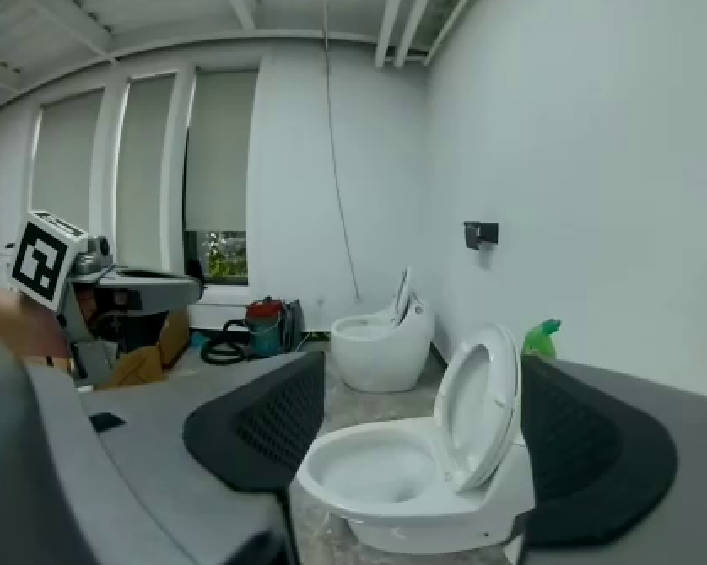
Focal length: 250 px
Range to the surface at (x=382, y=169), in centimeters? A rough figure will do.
207 cm
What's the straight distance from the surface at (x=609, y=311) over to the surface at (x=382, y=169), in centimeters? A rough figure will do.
198 cm
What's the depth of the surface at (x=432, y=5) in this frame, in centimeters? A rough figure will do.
126 cm
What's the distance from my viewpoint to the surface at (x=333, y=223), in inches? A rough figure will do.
87 in
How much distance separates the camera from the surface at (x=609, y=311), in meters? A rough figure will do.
0.49 m
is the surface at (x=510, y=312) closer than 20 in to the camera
no
